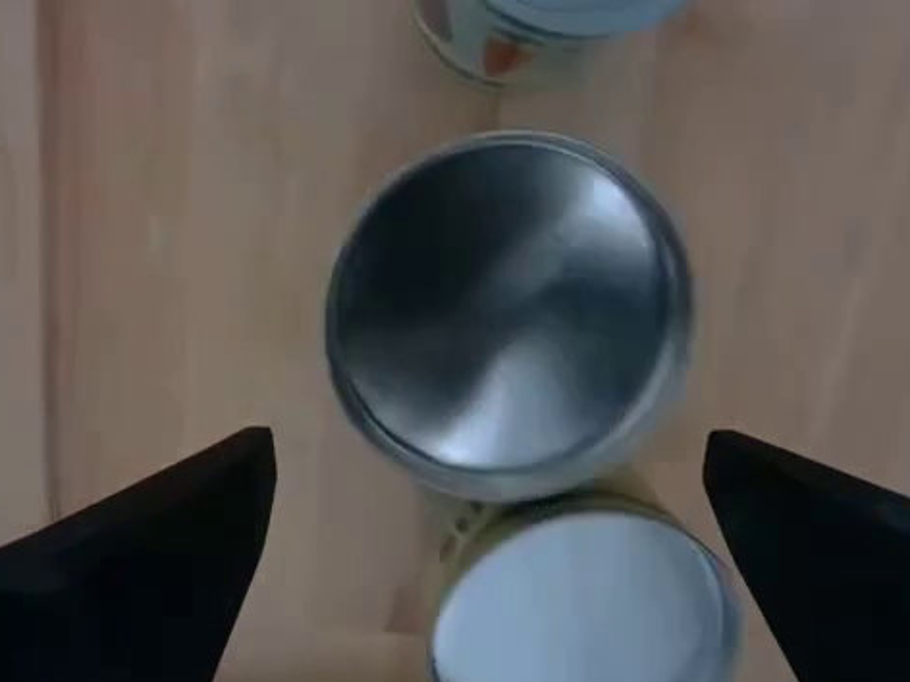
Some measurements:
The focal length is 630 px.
Along the line the hand is pointing, how far ahead of the fingertips does the silvery-topped can at (509, 41) lie (inches)? No need to be exact.
2 inches

To aim at the silvery-topped can at (509, 41), where should the TCP go, across and up or down (inches)? No need to be exact.
right: 0 inches, then up: 3 inches

